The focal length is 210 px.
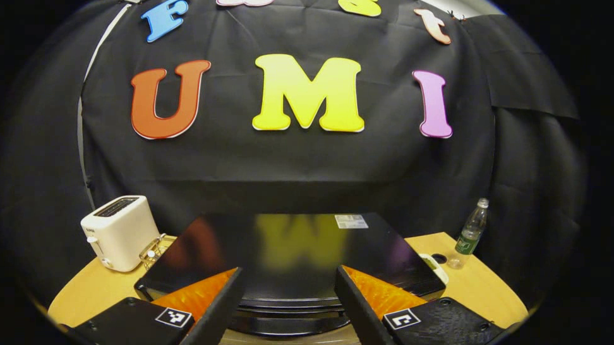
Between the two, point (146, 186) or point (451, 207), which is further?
point (451, 207)

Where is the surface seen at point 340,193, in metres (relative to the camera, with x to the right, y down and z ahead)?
(0.097, 0.067, 0.568)

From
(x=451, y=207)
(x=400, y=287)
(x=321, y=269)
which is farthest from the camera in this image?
(x=451, y=207)

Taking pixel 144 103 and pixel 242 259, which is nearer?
pixel 242 259

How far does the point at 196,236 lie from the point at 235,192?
0.33 metres

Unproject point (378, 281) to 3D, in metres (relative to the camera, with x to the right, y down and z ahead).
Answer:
(0.047, 0.078, 0.105)

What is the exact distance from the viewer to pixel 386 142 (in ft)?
1.87

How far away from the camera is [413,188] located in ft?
1.95

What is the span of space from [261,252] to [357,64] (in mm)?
635

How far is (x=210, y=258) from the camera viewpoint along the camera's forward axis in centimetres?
17.5

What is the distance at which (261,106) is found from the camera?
0.53 meters

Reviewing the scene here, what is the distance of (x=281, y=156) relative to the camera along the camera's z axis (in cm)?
54.3

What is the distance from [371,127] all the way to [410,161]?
0.17m

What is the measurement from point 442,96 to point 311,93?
1.549ft

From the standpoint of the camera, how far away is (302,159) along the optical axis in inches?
21.66

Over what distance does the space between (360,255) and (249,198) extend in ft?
1.34

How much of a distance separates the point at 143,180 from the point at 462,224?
1200 millimetres

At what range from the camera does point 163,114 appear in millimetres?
477

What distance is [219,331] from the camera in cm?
6.5

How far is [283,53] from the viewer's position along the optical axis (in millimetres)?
518

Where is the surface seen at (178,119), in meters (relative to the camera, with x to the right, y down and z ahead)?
(-0.373, -0.186, 0.489)

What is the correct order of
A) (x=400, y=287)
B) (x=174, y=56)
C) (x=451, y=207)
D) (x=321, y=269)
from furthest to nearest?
(x=451, y=207) → (x=174, y=56) → (x=321, y=269) → (x=400, y=287)

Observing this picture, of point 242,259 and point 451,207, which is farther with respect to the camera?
point 451,207
